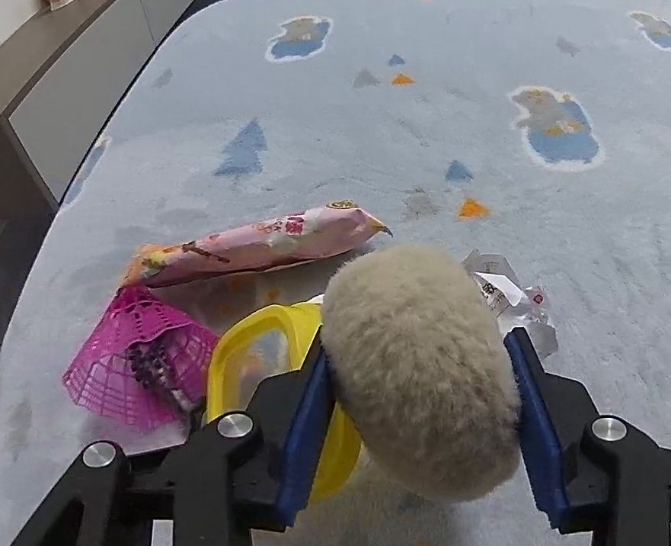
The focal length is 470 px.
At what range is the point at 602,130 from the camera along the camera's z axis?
0.845ft

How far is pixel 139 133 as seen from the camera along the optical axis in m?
0.326

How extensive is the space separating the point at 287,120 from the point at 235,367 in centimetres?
18.4

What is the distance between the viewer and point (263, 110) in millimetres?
316

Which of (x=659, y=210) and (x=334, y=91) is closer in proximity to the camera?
(x=659, y=210)

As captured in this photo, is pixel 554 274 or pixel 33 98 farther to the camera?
pixel 33 98

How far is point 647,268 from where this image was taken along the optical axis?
0.643ft

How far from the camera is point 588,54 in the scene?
12.34 inches

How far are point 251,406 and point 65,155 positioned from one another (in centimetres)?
80.9

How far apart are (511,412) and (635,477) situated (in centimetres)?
3.4

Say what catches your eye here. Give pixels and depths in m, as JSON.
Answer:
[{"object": "carpeted desk", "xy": [613, 198], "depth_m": 0.224}]

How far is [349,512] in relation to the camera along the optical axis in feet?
0.529

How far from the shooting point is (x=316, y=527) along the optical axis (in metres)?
0.160

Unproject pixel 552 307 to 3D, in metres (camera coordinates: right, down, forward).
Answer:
(0.097, 0.017, 0.195)

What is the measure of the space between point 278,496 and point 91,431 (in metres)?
0.167

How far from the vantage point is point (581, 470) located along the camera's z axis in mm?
68

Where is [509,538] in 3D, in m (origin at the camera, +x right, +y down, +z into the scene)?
(0.058, 0.100, 0.144)

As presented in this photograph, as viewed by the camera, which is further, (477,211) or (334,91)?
(334,91)
